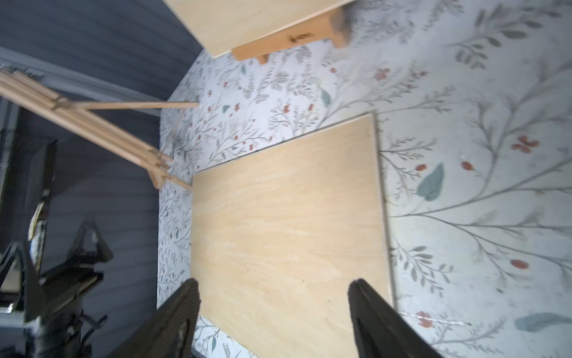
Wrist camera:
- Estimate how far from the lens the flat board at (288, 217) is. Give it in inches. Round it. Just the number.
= 12
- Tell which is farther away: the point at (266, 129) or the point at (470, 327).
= point at (266, 129)
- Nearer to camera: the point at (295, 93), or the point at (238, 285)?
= point at (295, 93)
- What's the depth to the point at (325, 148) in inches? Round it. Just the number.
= 10
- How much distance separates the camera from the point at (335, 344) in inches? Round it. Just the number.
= 9
